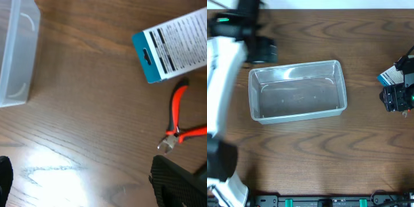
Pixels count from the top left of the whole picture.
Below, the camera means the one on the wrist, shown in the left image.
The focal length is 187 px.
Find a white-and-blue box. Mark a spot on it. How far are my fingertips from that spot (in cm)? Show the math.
Where the fingertips would meet: pixel (77, 171), depth ≈ 9.5 cm
White-and-blue box: pixel (198, 40), depth ≈ 25.0 cm
Ahead = object depth − fingertip depth = 25.0 − 9.5 = 15.5 cm
Right of the fingertips ≈ 16.2 cm
Down from the fingertips ≈ -11.9 cm
Straight-line distance = √(ahead² + right² + down²) = √(15.5² + 16.2² + (-11.9)²) = 25.4 cm
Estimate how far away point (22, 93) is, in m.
0.288
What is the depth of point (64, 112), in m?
0.303
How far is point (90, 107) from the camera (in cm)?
29.6
